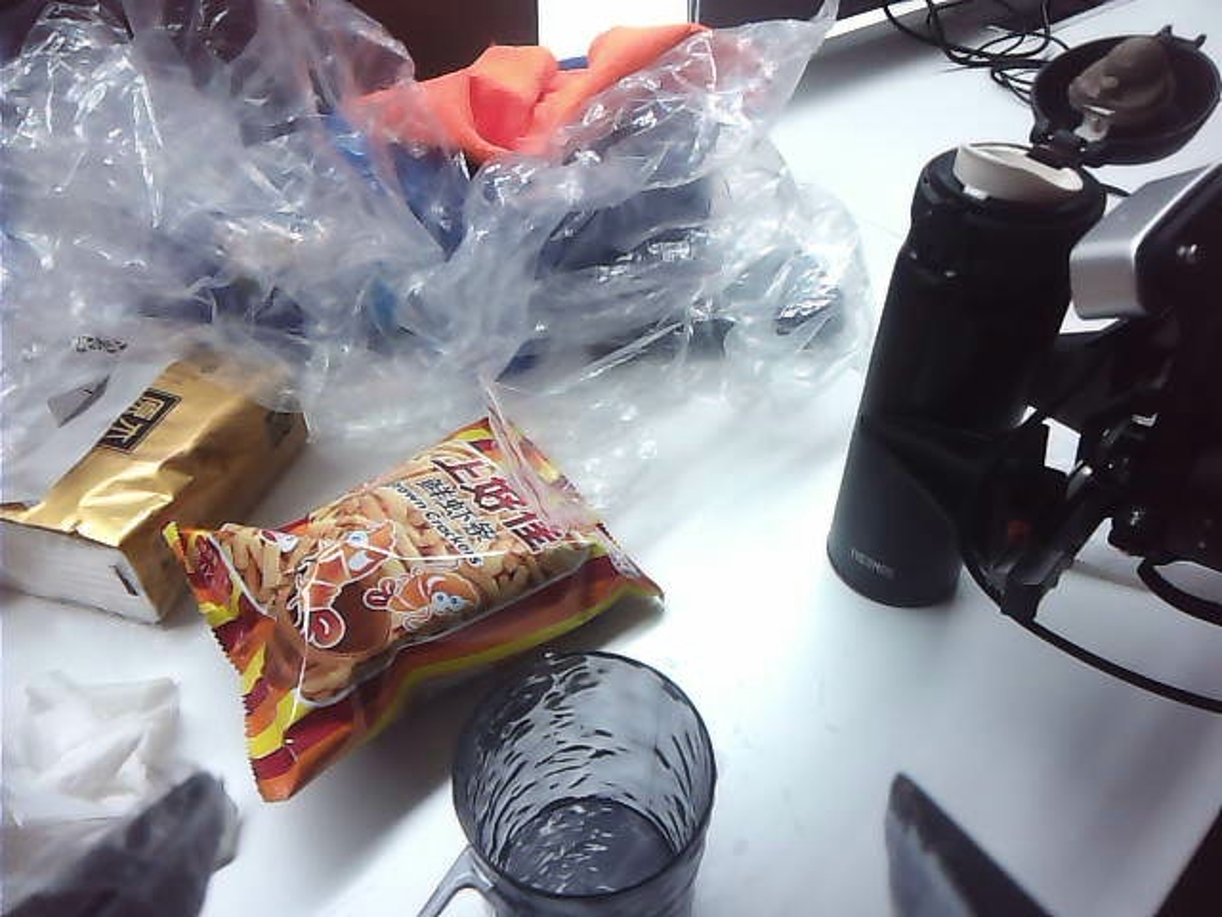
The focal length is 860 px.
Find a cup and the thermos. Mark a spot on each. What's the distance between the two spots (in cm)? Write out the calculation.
Cup: pixel (585, 784), depth ~ 31.9 cm
Thermos: pixel (946, 363), depth ~ 32.0 cm
Difference in the image plane ~ 20.4 cm
Depth difference = 32.0 - 31.9 = 0.1 cm
Total distance = sqrt(difference in the image plane**2 + depth difference**2) = sqrt(20.4**2 + 0.1**2) = 20.4 cm
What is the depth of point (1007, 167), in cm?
28.5
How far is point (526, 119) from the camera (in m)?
0.54
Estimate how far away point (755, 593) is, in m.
0.42
